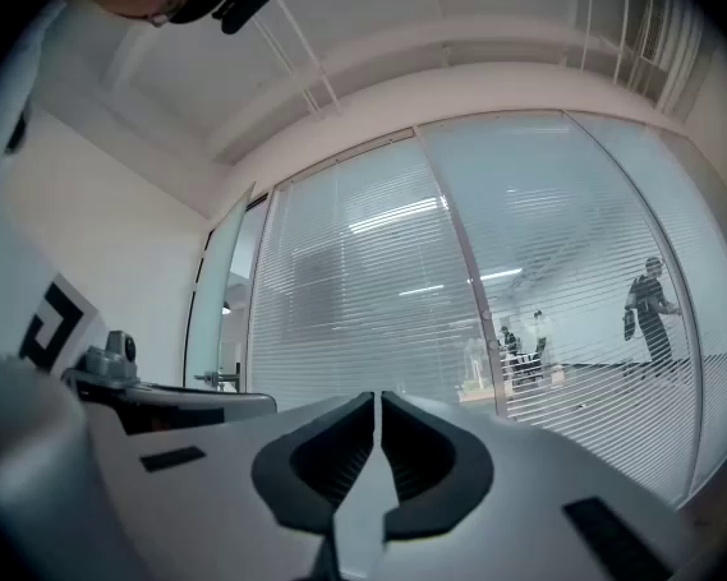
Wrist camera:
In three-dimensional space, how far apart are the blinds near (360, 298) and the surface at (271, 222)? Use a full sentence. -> Measured in 3D, the distance from the blinds near (360, 298) to the surface at (271, 222) is 91.4 cm.
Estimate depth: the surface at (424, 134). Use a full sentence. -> The distance from the camera to the surface at (424, 134) is 98.7 cm.
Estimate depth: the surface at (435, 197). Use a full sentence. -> The camera sees the surface at (435, 197) at a depth of 81.6 cm.
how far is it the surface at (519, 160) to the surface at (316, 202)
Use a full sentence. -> A string stretched from the surface at (519, 160) to the surface at (316, 202) would measure 115.4 cm.
